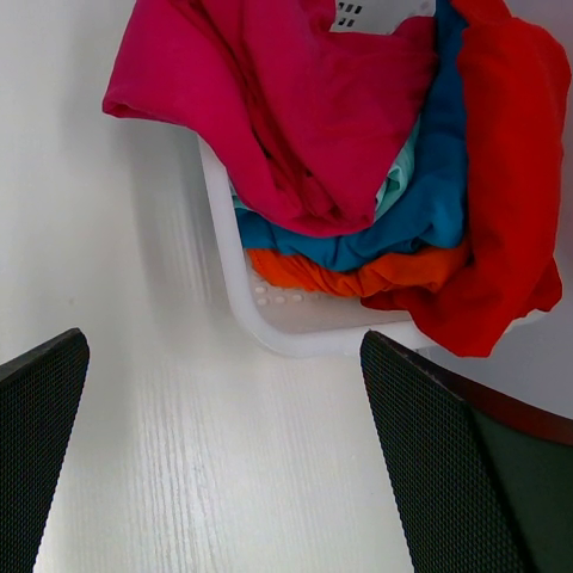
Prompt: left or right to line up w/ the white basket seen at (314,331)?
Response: Right.

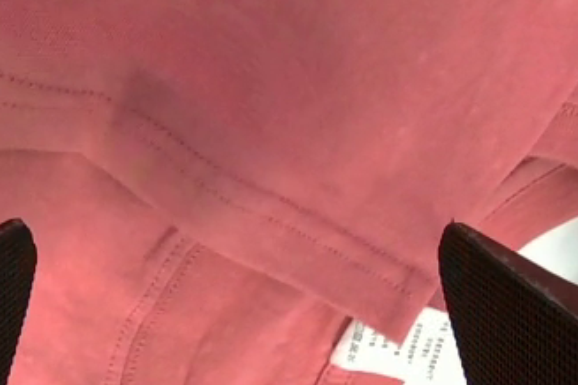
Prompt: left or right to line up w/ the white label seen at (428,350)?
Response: Right.

